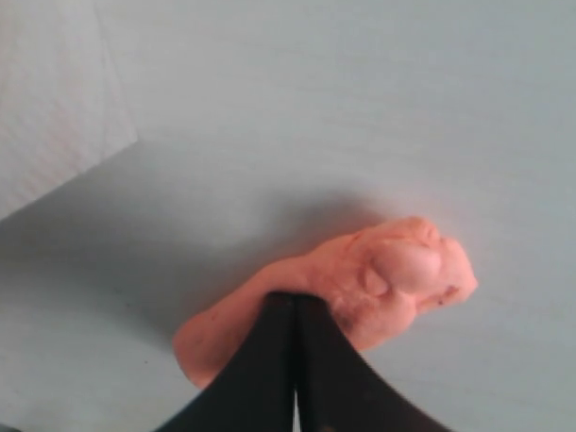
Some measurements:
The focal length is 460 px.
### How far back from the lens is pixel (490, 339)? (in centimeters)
~12.3 cm.

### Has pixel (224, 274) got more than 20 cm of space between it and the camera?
Nope.

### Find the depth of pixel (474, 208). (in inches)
~4.2 in.

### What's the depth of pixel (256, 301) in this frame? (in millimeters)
~113 mm.

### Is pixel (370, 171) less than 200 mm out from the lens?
Yep.

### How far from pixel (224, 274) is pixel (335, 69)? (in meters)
~0.059 m.

